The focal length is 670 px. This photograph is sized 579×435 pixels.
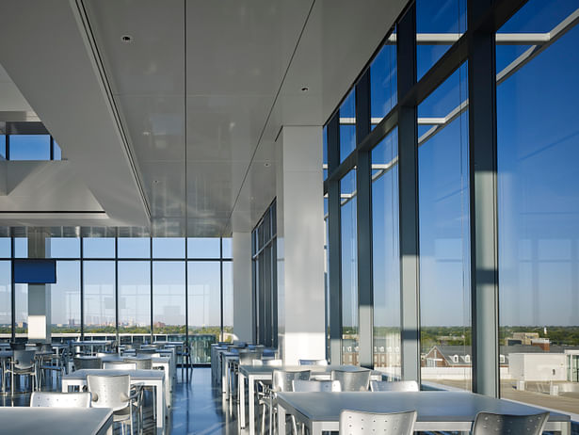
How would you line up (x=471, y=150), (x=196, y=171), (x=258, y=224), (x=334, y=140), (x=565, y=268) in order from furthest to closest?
(x=258, y=224) → (x=196, y=171) → (x=334, y=140) → (x=471, y=150) → (x=565, y=268)

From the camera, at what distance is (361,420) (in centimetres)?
332

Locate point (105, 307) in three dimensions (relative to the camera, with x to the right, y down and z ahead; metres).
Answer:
(-5.22, 2.56, 18.95)

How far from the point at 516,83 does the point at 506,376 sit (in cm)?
184

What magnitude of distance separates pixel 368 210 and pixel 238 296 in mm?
11673

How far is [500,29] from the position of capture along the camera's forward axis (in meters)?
4.38

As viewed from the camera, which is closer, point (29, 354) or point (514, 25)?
point (514, 25)

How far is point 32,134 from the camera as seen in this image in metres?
14.9

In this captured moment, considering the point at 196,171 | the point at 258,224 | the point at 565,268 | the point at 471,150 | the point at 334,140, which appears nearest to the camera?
the point at 565,268

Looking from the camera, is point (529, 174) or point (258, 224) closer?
point (529, 174)

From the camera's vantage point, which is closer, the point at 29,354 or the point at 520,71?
the point at 520,71

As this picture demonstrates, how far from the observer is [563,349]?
11.6 ft

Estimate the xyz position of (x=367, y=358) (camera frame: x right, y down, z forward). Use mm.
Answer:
(884, 1593, 7535)

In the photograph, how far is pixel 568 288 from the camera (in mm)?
3543

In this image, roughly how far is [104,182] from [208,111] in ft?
8.80

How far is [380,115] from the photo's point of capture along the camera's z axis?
677 centimetres

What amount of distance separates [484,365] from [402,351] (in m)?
1.86

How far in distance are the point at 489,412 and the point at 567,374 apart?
0.62 metres

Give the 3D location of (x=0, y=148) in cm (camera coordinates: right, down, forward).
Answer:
(-717, -172, 1652)

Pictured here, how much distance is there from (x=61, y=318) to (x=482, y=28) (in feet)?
55.1

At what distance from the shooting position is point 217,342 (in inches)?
755

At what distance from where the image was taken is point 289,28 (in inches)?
224

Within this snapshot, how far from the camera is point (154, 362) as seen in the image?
916cm
